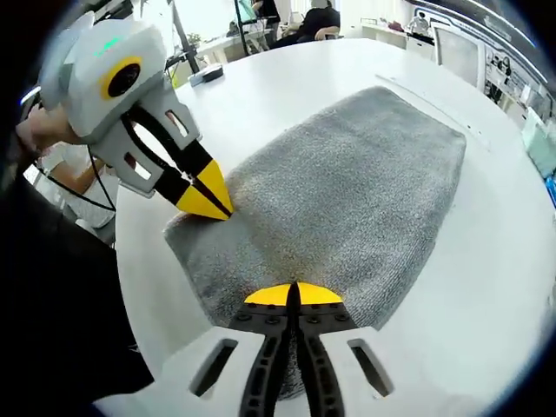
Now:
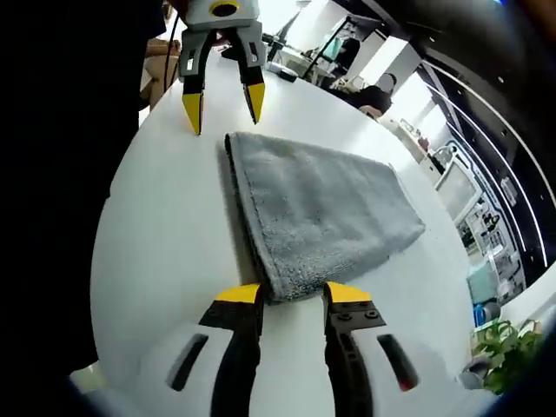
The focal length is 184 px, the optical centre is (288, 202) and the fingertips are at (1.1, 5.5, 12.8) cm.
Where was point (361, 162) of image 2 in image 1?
[336, 115]
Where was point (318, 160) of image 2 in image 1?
[268, 176]
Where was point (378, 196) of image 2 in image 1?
[380, 145]
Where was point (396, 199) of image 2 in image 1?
[408, 126]
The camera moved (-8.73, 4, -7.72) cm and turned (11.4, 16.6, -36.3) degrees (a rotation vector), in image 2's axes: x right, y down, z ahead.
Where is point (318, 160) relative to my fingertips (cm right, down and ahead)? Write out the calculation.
In image 1: (268, 176)
Lens distortion: small
Corrected for the turn = (268, 176) rotated by (-11.4, -16.6, 36.3) degrees = (224, 186)
Parallax in x = 224 − 318 = -94 px
Pixels from centre = 224 − 288 = -64 px
Depth = (focal length × move right − pixels from centre × move ahead) ÷ parallax = (184 × (-8.73) − (-64) × (-7.72)) ÷ (-94) = (-1606.32 − 494.08) ÷ (-94) = -2100.4 ÷ (-94) = 22.3 cm
Right of the camera = (x − centre x) × depth ÷ focal length = (318 − 288) × 22.3 ÷ 184 = 3.6 cm
Down from the camera = (y − centre y) × depth ÷ focal length = (160 − 202) × 22.3 ÷ 184 = -5.1 cm
Offset = (right, down, depth) − fingertips = (3.6, -5.1, 22.3) − (1.1, 5.5, 12.8) = (2.5, -10.6, 9.5) cm
Between the fingers? no
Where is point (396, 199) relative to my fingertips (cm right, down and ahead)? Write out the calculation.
In image 1: (408, 126)
Lens distortion: too large to triangulate
Depth ≈ 29.5 cm
Right of the camera ≈ 19.7 cm
Down from the camera ≈ -0.5 cm
Offset = (right, down, depth) − fingertips = (19.7, -0.5, 29.5) − (1.1, 5.5, 12.8) = (18.6, -6.0, 16.7) cm
Between the fingers? no
